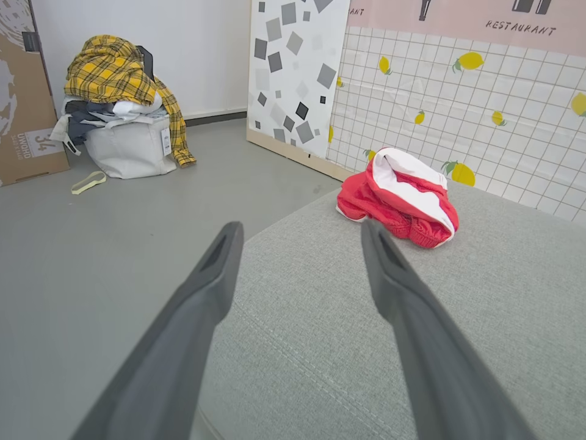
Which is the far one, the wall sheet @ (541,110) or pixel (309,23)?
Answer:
pixel (309,23)
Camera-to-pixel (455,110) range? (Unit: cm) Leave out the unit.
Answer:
95.9
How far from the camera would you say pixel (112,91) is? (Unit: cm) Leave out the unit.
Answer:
101.8
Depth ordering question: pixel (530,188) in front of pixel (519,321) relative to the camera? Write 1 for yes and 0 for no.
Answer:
0
